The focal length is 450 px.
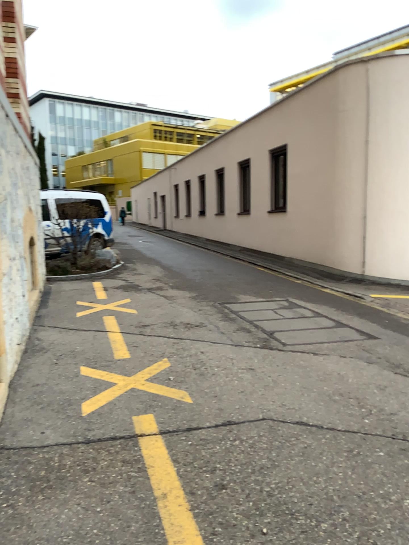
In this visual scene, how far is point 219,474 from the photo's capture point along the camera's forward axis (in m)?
2.45

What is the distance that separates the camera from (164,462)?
2.56 metres

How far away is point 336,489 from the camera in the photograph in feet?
7.65

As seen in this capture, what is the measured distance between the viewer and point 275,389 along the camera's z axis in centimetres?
362

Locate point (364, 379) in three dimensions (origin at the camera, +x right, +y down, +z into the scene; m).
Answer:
(1.38, 0.97, 3.87)

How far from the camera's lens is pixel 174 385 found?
12.0 ft

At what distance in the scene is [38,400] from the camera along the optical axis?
329cm

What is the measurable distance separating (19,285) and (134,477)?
7.69 feet

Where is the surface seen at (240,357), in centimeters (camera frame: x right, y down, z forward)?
(36, 89, 436)

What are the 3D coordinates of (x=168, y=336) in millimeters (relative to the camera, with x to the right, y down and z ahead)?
(-389, 770, 4949)

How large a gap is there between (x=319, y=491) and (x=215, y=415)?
99cm

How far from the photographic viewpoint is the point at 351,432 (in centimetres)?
293

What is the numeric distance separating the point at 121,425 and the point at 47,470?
0.60 meters

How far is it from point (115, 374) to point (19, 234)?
1.63 metres

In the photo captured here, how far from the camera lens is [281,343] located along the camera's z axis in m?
4.88

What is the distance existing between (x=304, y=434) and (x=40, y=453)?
5.32ft

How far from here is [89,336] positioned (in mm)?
4875
